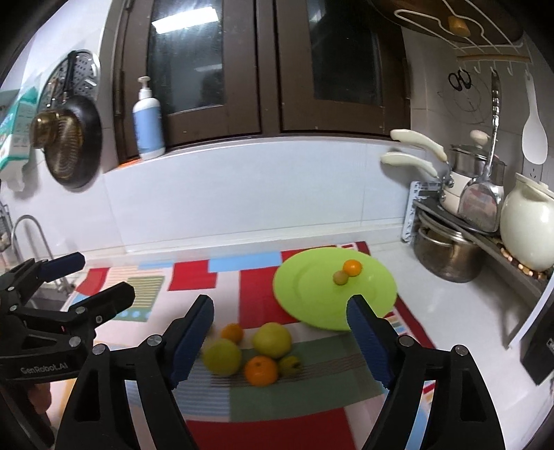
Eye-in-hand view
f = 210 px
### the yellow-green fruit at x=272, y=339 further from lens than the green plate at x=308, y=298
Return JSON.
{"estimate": false}

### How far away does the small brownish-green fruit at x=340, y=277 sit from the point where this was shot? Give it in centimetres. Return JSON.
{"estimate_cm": 37.2}

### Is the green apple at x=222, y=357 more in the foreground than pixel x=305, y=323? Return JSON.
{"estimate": true}

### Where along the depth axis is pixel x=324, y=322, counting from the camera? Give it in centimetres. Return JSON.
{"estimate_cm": 29.1}

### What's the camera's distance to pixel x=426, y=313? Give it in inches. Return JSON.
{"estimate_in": 11.4}

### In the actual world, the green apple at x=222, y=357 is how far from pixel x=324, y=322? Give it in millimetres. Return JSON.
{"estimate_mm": 153}

